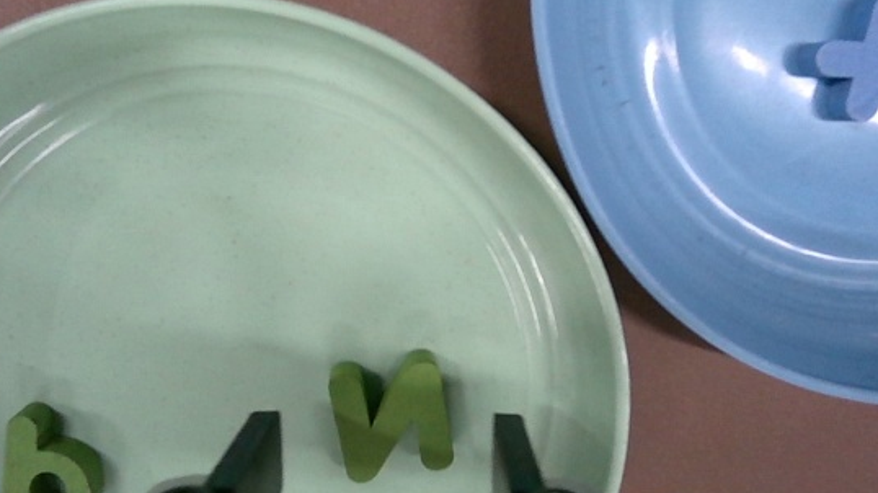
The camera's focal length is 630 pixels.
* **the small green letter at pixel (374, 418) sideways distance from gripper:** Left 0.3 cm.
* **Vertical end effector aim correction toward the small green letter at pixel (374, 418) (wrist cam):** Up.
